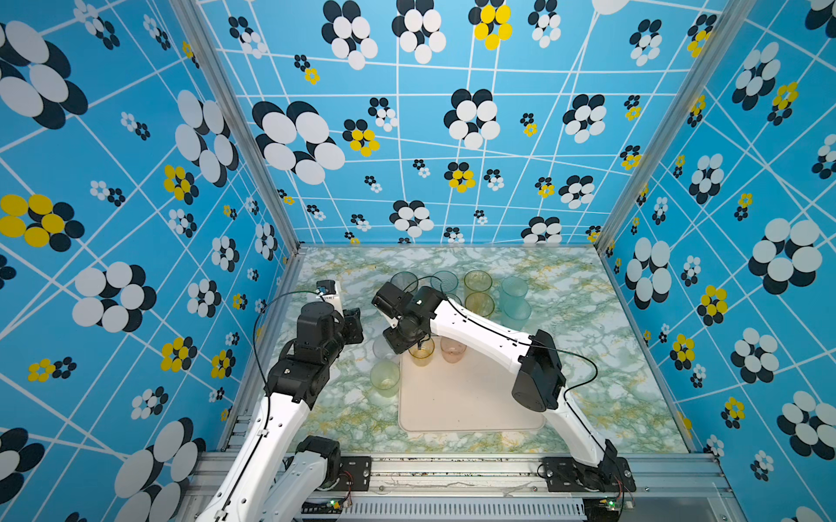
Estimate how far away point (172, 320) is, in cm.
68.2
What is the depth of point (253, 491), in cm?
41.4
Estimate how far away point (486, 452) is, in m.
0.791
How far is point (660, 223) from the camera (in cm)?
96.1
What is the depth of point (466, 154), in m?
0.993
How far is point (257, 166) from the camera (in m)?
0.972
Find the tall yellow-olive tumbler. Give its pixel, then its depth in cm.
(476, 278), 97.6 cm
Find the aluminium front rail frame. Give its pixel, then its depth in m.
(405, 487), 0.739 m
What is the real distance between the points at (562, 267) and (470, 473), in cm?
74.8
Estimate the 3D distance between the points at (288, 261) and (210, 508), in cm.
95.4
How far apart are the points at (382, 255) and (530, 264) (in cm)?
54.6
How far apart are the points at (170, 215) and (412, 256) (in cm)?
71.6
